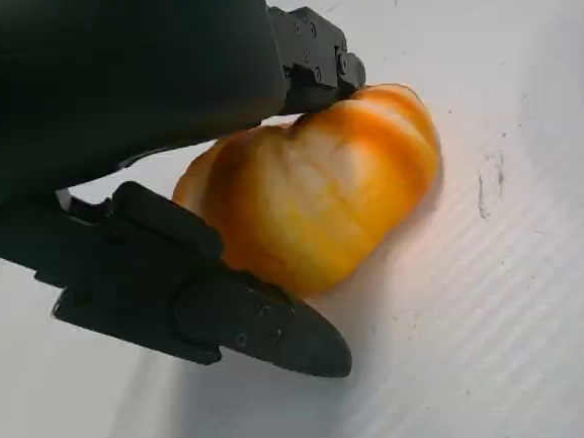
Q1. How far from the camera would you say pixel 412,172 is? Roughly is fine.
A1. 13 cm

Q2. Estimate depth: the bread at 318,201. Roughly is fine.
A2. 12 cm

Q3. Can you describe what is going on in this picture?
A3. A dark robotic gripper reaches in from the left over a white surface. Between its fingers is a rounded, golden-orange object that looks like a bread roll, either real or a toy. The surface has a few dark scuff marks on the right.

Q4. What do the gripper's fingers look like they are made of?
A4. They look like they are made of hard, dark plastic or metal.

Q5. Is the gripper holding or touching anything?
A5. Its fingers are around a golden-orange object that looks like a bread roll, and the upper finger seems to be touching it.

Q6. Let me know the depth of pixel 85,401. Roughly is fine.
A6. 17 cm

